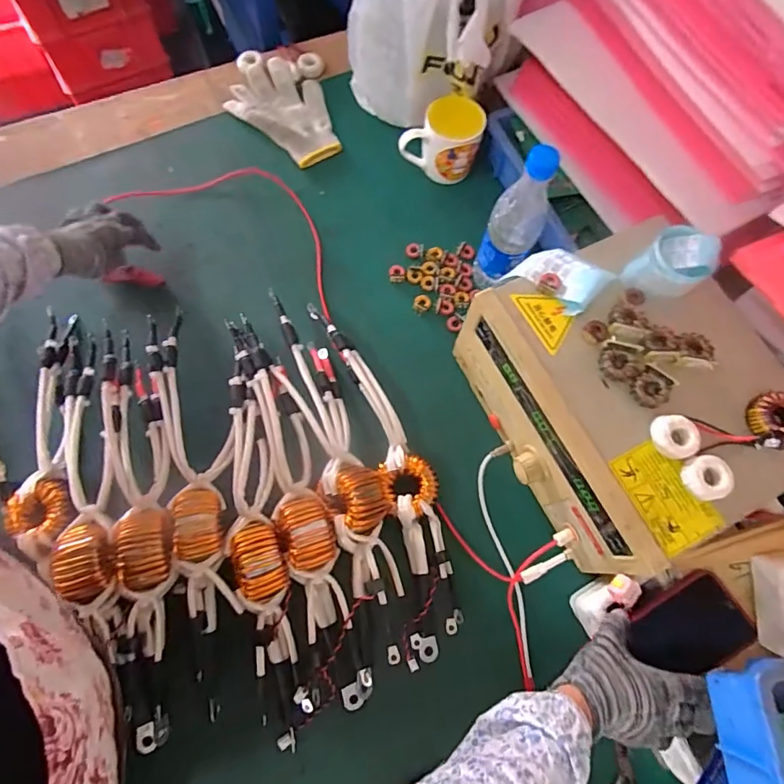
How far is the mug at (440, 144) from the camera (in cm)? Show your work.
Edges: (477, 102), (422, 170)
True size: about 13.2 cm
Size in the image = sqrt((477 - 422)^2 + (170 - 102)^2) = 87 px
Focal length: about 490 px
Depth = focal length * true size / size in the image = 490 * 13.2 / 87 = 74.3 cm
